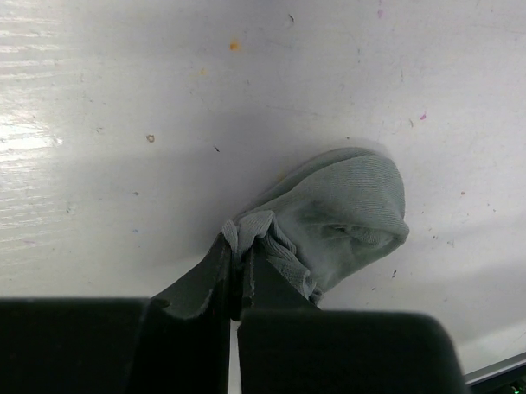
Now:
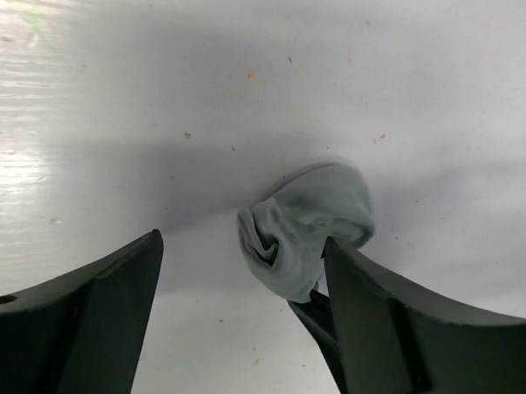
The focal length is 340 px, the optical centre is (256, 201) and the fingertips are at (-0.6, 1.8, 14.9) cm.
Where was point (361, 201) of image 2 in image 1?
[391, 203]
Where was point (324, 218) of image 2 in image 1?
[341, 225]
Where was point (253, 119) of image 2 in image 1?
[243, 108]
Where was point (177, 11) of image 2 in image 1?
out of view
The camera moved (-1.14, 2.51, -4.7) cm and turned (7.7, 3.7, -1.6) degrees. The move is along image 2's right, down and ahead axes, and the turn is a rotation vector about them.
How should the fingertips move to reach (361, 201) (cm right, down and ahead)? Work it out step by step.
Match in image 1: (391, 203)
Lens distortion: small
Without the rotation = (391, 203) rotated by (-7.7, -3.7, 1.6) degrees = (367, 252)
Parallax in y = 252 - 201 = 51 px
Pixels from centre = 252 - 201 = 51 px
Depth = (focal length * move down - pixels from centre * move ahead) / parallax = (340 * 2.51 - 51 * (-4.7)) / 51 = (853.4 - (-239.7)) / 51 = 1093.1 / 51 = 21.4 cm
Right of the camera = (x - centre x) * depth / focal length = (361 - 256) * 21.4 / 340 = 6.6 cm
Down from the camera = (y - centre y) * depth / focal length = (201 - 201) * 21.4 / 340 = 0.0 cm
Offset = (right, down, depth) - fingertips = (6.6, 0.0, 21.4) - (-0.6, 1.8, 14.9) = (7.2, -1.8, 6.5) cm
Between the fingers? no
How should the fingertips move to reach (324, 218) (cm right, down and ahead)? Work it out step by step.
Match in image 1: (341, 225)
Lens distortion: small
Without the rotation = (341, 225) rotated by (-7.7, -3.7, 1.6) degrees = (318, 273)
Parallax in y = 273 - 218 = 55 px
Pixels from centre = 273 - 201 = 72 px
Depth = (focal length * move down - pixels from centre * move ahead) / parallax = (340 * 2.51 - 72 * (-4.7)) / 55 = (853.4 - (-338.4)) / 55 = 1191.8 / 55 = 21.7 cm
Right of the camera = (x - centre x) * depth / focal length = (324 - 256) * 21.7 / 340 = 4.3 cm
Down from the camera = (y - centre y) * depth / focal length = (218 - 201) * 21.7 / 340 = 1.1 cm
Offset = (right, down, depth) - fingertips = (4.3, 1.1, 21.7) - (-0.6, 1.8, 14.9) = (4.9, -0.7, 6.8) cm
Between the fingers? no
